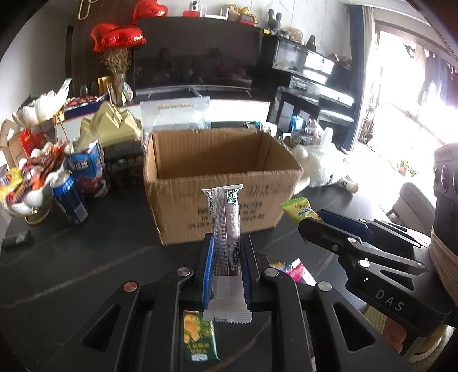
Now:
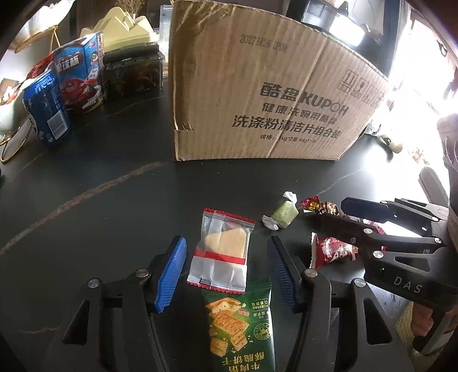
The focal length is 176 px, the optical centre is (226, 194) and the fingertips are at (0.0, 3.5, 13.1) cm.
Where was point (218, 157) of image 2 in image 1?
[185, 242]
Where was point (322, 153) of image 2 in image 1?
[257, 227]
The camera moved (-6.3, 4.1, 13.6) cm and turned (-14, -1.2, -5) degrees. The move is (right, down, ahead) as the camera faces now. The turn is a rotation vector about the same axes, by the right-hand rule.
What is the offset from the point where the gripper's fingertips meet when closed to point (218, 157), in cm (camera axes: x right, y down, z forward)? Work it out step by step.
In image 1: (185, 242)
Lens distortion: too large to triangulate
Depth ≈ 18.0 cm
Right of the camera = (x − centre x) × depth / focal length = (218 − 226) × 18.0 / 176 = -0.8 cm
Down from the camera = (y − centre y) × depth / focal length = (157 − 194) × 18.0 / 176 = -3.8 cm
From the fingertips = (right, down, depth) − fingertips = (-0.8, -3.8, 18.0) − (0.0, 3.5, 13.1) = (-0.8, -7.3, 4.9) cm
If I closed now, would that point be between the fingertips? no
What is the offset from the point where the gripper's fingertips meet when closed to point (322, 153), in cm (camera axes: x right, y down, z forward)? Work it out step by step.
In image 1: (257, 227)
Lens distortion: too large to triangulate
Depth ≈ 20.3 cm
Right of the camera ≈ 12.6 cm
Down from the camera ≈ -5.4 cm
From the fingertips = (right, down, depth) − fingertips = (12.6, -5.4, 20.3) − (0.0, 3.5, 13.1) = (12.6, -8.9, 7.2) cm
If I closed now, would that point be between the fingertips? no
